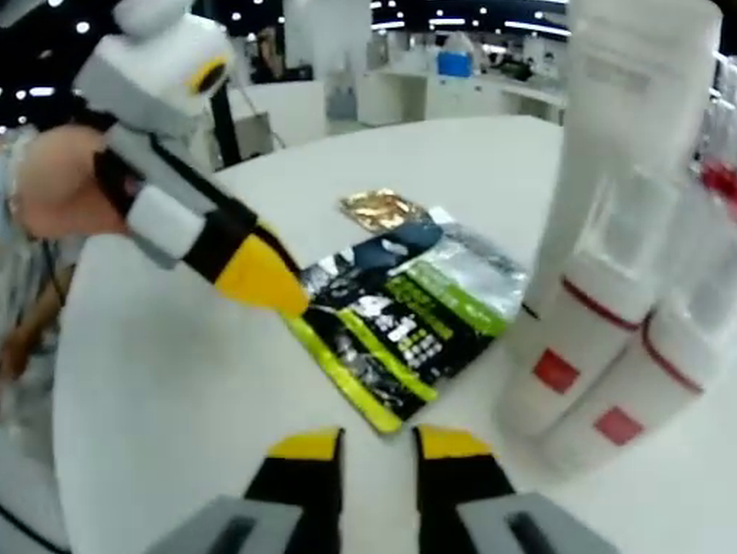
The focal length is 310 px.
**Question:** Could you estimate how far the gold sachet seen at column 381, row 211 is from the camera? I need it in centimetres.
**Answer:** 27.0

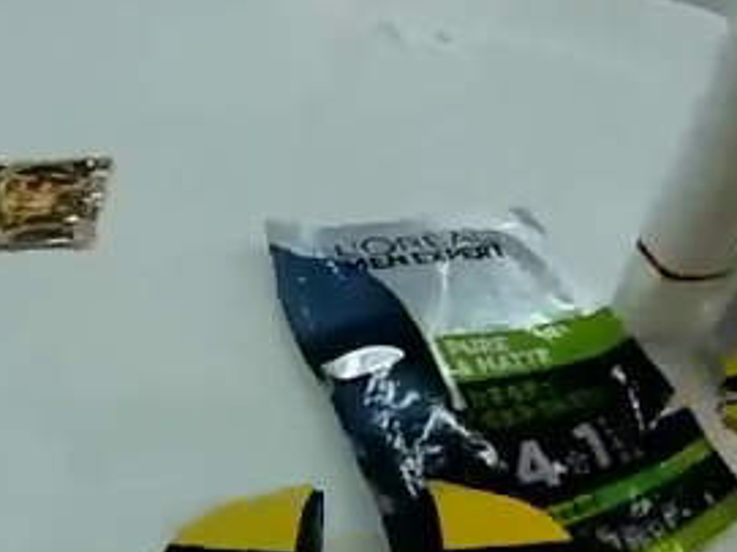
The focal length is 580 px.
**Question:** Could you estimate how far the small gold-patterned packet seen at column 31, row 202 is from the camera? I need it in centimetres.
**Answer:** 20.2

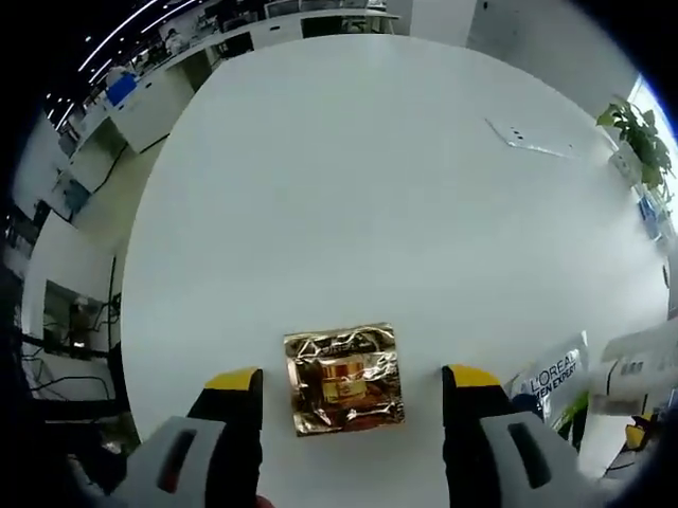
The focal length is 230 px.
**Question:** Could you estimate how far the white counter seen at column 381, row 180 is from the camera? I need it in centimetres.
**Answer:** 15.9

